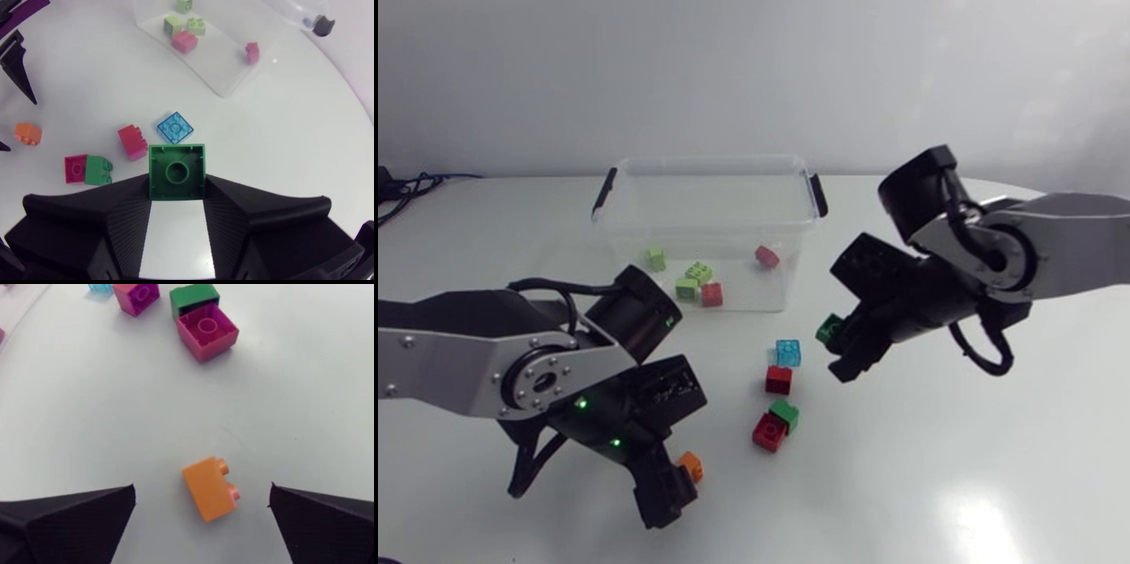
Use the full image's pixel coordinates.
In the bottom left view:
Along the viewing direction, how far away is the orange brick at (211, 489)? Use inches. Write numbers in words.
five inches
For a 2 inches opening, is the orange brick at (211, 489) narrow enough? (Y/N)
Y
